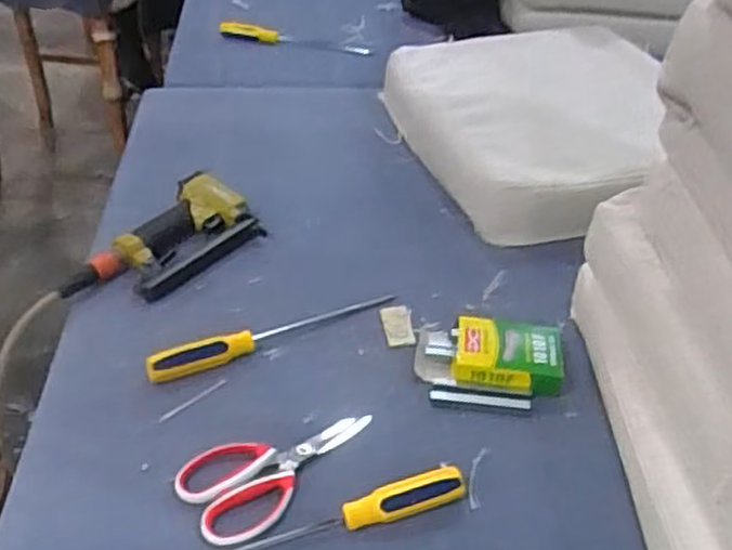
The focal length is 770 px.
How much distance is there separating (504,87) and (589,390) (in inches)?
22.73

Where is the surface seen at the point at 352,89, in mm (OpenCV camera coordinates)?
(-25, -347, 1442)

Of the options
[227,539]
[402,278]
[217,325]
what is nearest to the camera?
[227,539]

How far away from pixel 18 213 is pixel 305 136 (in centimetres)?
167.4

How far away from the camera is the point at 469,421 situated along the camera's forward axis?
0.792 m

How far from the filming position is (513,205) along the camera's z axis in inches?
40.38

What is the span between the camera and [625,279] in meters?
0.804

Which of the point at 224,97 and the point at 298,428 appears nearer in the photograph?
the point at 298,428

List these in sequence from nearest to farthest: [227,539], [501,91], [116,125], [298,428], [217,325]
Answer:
1. [227,539]
2. [298,428]
3. [217,325]
4. [501,91]
5. [116,125]

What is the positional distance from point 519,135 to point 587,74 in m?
0.241

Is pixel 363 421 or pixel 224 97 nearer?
pixel 363 421

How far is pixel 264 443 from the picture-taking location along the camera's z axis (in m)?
0.751

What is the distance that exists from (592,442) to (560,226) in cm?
32.8

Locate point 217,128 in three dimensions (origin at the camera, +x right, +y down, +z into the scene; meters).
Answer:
(-0.247, -0.243, 1.278)

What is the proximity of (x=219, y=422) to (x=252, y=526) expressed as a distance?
126mm

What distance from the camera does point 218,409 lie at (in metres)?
0.789

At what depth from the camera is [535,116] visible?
1.154m

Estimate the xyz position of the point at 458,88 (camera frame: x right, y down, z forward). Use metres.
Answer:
(0.148, -0.298, 1.230)

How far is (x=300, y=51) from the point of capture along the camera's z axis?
5.187ft

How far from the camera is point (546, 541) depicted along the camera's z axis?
0.705 meters

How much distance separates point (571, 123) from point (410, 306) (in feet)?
1.361

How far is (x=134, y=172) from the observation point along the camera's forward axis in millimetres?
1214
